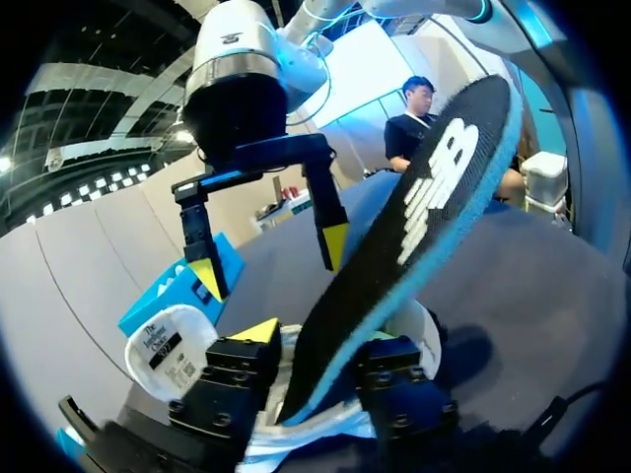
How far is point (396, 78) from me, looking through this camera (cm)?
110.2 centimetres.
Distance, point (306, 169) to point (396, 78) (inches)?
63.7 inches.
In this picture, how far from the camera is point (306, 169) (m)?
0.153 metres.
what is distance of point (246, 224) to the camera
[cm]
256.0 centimetres.
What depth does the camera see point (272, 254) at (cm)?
63.0 centimetres.
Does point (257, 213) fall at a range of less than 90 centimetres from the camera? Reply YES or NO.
NO.
